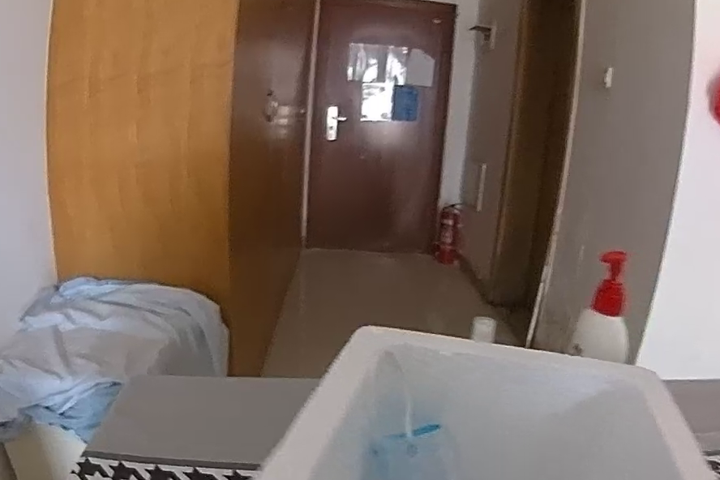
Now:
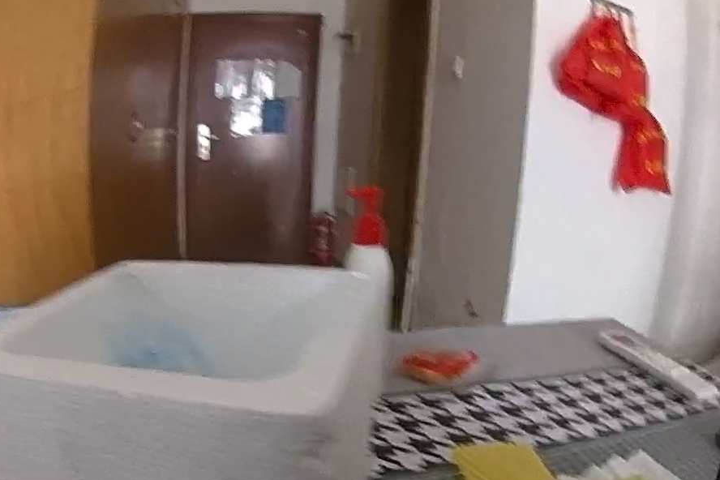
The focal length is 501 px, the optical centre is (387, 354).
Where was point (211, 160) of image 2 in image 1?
[337, 142]
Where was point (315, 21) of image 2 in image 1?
[450, 11]
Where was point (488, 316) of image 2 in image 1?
hidden
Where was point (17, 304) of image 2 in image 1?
[139, 279]
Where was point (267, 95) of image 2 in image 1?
[398, 81]
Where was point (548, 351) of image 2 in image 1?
out of view
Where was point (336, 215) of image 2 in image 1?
[462, 209]
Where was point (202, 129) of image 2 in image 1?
[331, 110]
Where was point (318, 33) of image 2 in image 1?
[452, 24]
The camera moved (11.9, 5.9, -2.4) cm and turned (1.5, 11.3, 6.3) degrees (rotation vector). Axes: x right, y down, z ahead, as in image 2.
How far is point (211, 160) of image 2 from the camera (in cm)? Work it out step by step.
Same point in image 1: (337, 142)
Lens distortion: too large to triangulate
Depth ≈ 347.4 cm
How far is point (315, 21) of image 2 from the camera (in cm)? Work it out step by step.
Same point in image 1: (450, 11)
Lens distortion: too large to triangulate
Depth ≈ 324.3 cm
